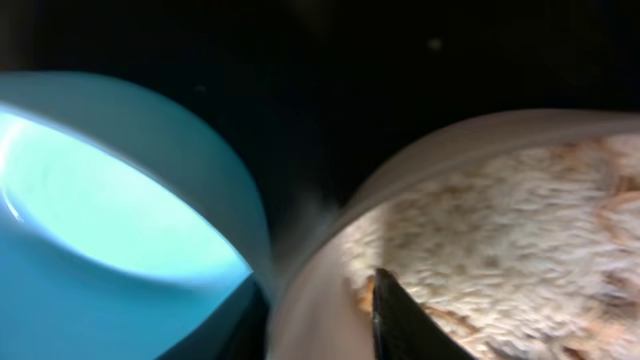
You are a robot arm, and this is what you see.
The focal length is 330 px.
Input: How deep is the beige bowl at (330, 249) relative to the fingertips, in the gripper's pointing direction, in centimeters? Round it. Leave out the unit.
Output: 1
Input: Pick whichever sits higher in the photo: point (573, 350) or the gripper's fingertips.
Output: the gripper's fingertips
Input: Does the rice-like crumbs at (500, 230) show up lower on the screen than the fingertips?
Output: no
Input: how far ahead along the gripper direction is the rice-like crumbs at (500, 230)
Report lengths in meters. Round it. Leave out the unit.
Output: 0.01
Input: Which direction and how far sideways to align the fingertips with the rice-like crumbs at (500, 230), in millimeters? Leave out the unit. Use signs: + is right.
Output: +55
